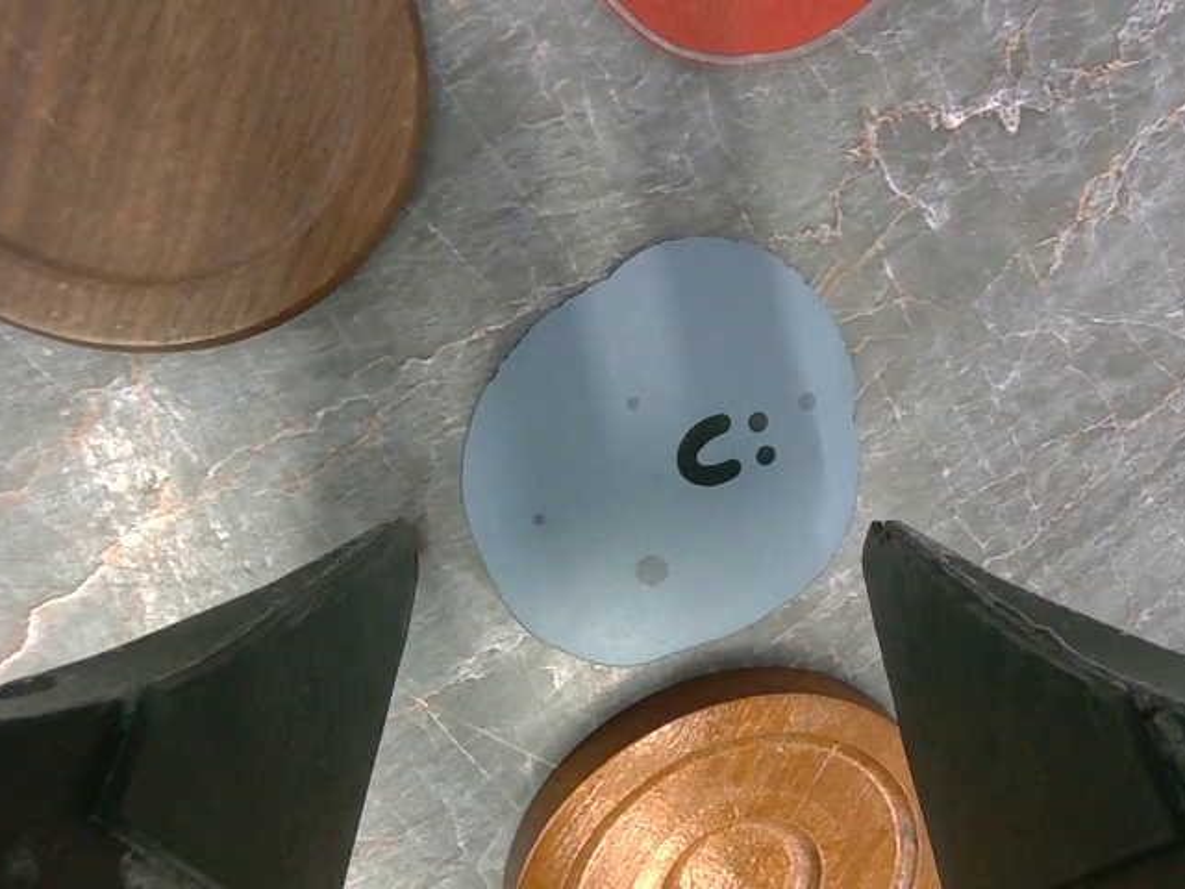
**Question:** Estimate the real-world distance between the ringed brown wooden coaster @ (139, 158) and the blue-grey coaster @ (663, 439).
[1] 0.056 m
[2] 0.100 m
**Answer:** 2

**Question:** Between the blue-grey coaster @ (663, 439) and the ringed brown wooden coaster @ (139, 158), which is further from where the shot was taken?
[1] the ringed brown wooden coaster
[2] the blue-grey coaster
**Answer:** 2

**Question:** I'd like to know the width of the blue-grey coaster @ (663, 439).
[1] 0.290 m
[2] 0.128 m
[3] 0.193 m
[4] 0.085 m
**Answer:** 4

